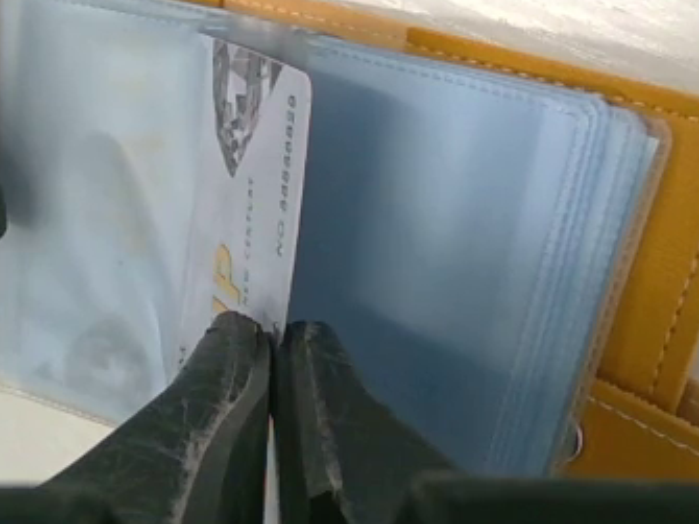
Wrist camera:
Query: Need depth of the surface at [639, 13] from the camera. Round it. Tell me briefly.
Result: Somewhere near 15 centimeters.
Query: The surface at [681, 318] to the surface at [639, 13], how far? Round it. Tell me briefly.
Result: About 5 centimeters apart.
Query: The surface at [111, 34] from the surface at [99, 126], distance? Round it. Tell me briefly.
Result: Around 2 centimeters.
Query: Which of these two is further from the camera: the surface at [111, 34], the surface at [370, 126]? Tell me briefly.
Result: My answer is the surface at [111, 34].
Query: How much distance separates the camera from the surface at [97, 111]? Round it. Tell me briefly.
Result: 19 centimeters.
